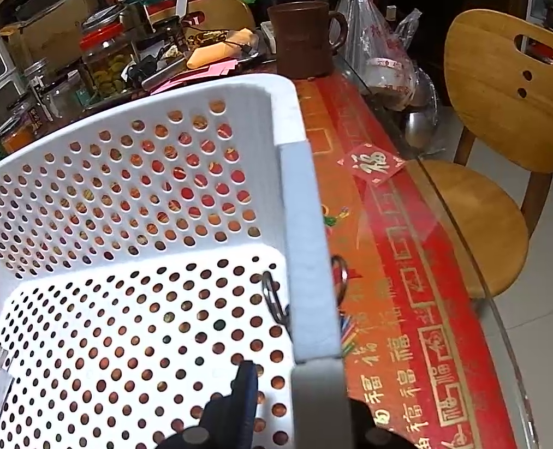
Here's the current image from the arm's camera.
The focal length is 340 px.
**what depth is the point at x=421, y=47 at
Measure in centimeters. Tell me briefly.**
It's about 77.5 cm away.

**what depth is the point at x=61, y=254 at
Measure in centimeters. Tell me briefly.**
It's about 23.3 cm away.

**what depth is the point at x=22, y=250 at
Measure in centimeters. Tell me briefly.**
It's about 22.7 cm away.

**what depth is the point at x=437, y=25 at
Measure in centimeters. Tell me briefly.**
It's about 72.7 cm away.

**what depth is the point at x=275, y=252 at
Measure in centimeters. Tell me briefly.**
It's about 22.8 cm away.

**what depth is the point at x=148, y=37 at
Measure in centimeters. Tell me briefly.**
It's about 54.9 cm away.

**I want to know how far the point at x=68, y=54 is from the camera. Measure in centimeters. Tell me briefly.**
That's 80.2 cm.

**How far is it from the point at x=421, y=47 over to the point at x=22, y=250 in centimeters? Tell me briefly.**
Roughly 96.9 cm.

